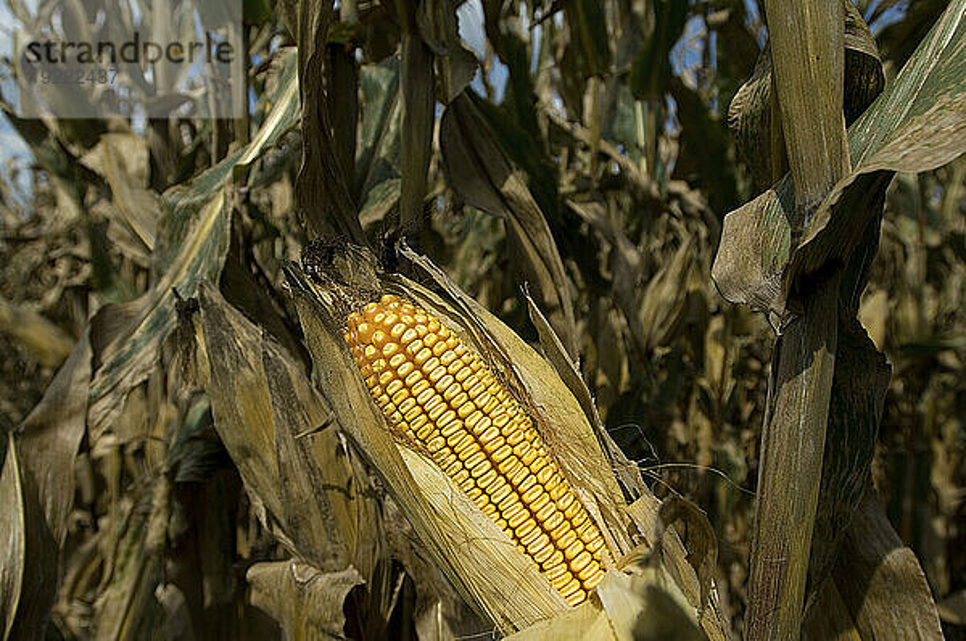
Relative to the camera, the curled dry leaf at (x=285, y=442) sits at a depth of 0.657 m.
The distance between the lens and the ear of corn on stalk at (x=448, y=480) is 0.537 m.
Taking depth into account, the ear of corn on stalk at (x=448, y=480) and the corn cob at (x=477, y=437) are 0.022 m apart.
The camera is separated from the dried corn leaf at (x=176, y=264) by 0.749 m.
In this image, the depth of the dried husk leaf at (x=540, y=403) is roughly 0.557 m.
